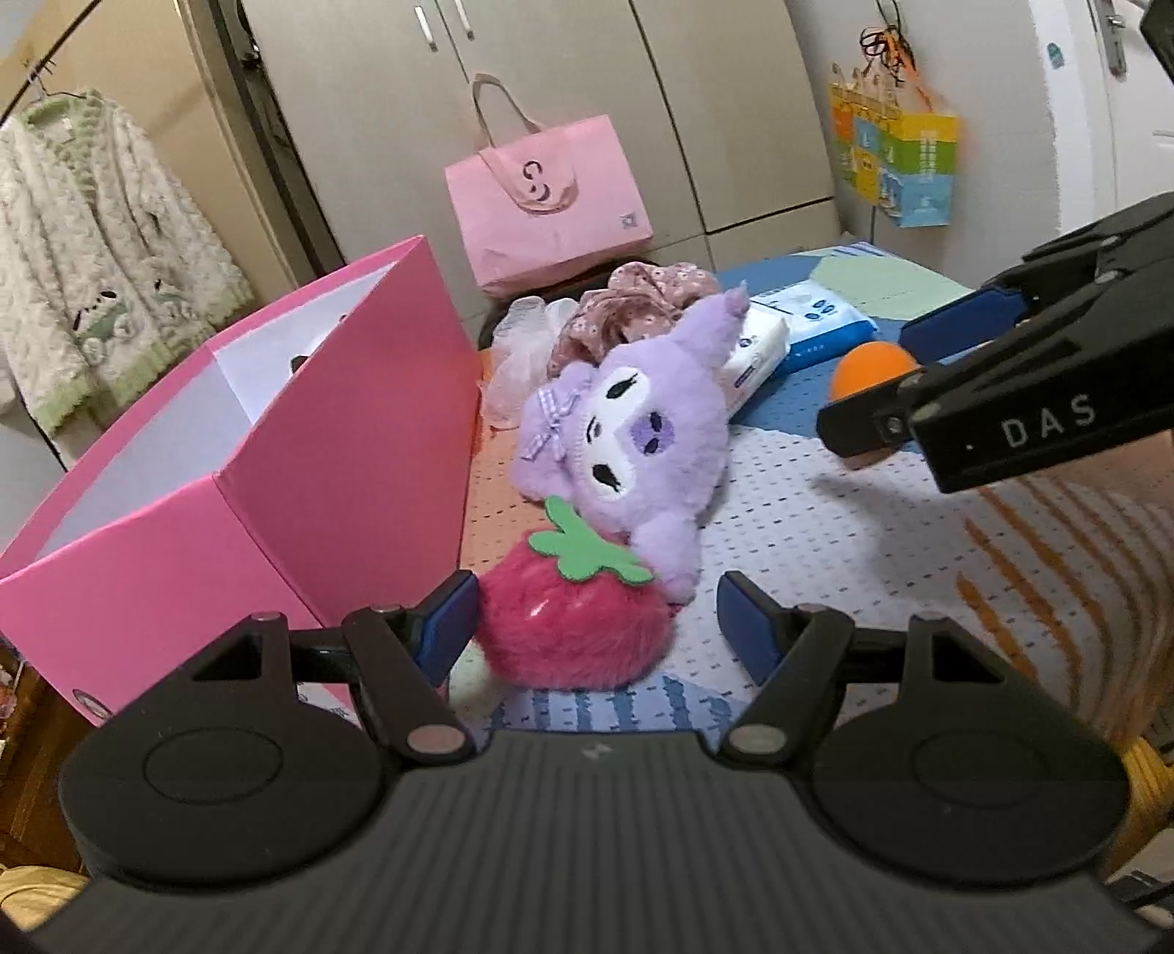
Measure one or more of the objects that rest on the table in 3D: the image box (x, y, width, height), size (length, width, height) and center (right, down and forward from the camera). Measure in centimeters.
- red plush strawberry: [478, 498, 194, 192], [4.5, 3.7, 4.3], [-0.3, 4.4, 15.2] cm

